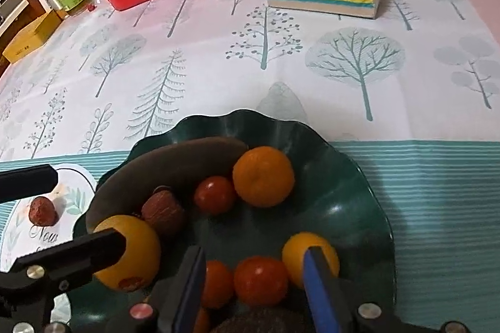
[request] Would the left-right distance between the yellow citrus located at (294, 249) and the small red fruit located at (216, 196) start shrinking if the yellow citrus located at (294, 249) rolled toward the right of the picture?
[reply] No.
[request] Suppose the image were accidentally flipped horizontally. Would the yellow citrus located at (294, 249) then show up to the left or right of the small red fruit located at (216, 196)?
[reply] Left.
